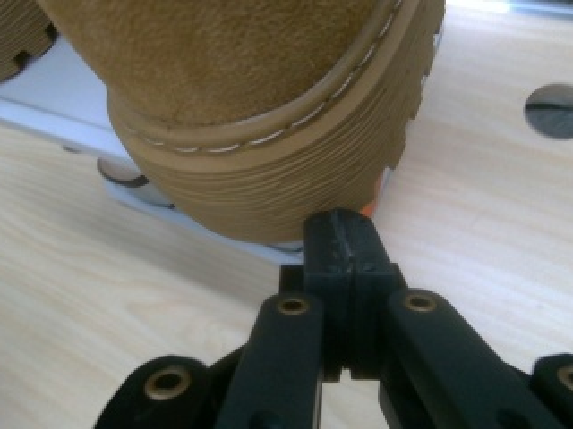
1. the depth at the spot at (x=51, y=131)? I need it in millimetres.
Roughly 167 millimetres
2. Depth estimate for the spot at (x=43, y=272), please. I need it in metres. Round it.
Roughly 0.36 metres
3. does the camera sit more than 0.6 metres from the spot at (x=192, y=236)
Nope
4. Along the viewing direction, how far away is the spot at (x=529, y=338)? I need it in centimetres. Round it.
Roughly 25 centimetres
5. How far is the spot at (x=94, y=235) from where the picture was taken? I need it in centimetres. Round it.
Roughly 36 centimetres
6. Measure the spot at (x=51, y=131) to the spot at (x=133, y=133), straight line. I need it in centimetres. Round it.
Roughly 7 centimetres
